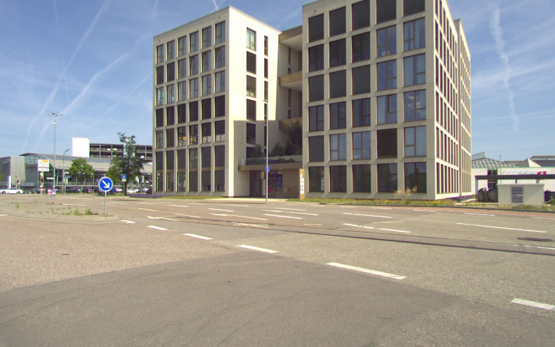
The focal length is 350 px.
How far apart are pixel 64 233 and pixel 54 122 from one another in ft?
191

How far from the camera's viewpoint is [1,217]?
683 inches

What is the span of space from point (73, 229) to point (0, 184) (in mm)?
78745

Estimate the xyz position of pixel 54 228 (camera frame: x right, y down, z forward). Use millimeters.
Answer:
(-9422, 2093, 12445)

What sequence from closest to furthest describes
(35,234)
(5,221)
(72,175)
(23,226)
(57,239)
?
1. (57,239)
2. (35,234)
3. (23,226)
4. (5,221)
5. (72,175)

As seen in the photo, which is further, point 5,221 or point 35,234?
point 5,221

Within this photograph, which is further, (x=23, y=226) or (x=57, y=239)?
(x=23, y=226)

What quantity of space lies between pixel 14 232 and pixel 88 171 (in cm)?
7100

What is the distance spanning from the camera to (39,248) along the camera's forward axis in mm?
8383

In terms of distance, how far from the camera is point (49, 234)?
1078cm

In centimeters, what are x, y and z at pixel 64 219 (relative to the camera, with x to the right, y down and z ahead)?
(-1074, 208, 1485)

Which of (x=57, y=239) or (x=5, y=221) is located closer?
(x=57, y=239)

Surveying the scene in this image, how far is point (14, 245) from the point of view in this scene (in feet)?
28.2

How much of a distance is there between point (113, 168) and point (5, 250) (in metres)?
59.6

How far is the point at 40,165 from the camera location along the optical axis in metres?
52.9

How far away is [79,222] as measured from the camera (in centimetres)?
1455

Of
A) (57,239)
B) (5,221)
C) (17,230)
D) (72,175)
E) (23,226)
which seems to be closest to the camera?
(57,239)

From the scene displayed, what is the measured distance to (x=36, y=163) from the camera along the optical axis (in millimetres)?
52430

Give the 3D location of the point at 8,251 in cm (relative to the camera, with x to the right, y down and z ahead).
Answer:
(-704, 186, 770)

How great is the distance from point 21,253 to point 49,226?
654 cm

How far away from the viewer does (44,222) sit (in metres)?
14.9

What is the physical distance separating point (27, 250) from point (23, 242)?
1722 millimetres

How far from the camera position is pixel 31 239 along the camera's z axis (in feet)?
32.0
